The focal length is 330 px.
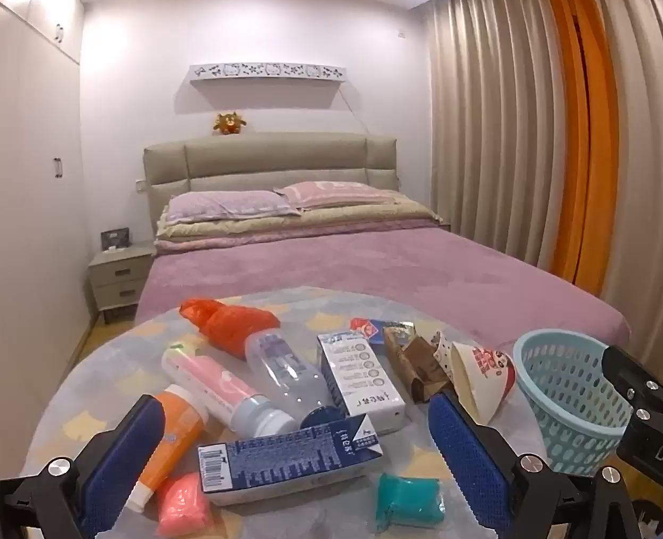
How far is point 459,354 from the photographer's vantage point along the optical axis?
1.009 feet

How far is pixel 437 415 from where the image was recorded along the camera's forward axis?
9.9 centimetres

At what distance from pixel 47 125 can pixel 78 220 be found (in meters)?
0.731

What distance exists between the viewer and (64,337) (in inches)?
52.04

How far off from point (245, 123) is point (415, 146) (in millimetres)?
1479

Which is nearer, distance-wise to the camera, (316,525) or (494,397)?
(316,525)

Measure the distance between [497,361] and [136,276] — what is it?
2.108 metres

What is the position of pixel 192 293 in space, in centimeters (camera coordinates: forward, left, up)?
(105.8, 47.7, -7.6)

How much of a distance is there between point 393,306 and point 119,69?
2529mm

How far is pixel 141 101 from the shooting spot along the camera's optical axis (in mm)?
1860

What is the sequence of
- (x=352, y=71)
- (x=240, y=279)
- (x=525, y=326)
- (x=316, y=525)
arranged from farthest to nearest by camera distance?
(x=352, y=71) → (x=240, y=279) → (x=525, y=326) → (x=316, y=525)

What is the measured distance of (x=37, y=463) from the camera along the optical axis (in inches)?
7.38

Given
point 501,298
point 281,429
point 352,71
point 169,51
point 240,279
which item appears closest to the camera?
point 281,429

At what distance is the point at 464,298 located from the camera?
1.032 metres

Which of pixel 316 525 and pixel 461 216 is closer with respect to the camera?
pixel 316 525

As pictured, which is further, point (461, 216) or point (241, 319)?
point (461, 216)

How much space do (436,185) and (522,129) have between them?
1.105m

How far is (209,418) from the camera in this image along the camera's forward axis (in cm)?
27.3

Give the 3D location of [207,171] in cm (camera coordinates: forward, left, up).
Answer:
(203.7, 81.6, 67.4)

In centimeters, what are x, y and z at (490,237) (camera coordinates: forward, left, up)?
(231.1, -121.4, 26.8)

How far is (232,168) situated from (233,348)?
1963 millimetres

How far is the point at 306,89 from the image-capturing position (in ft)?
7.567

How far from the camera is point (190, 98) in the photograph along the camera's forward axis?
1999 mm
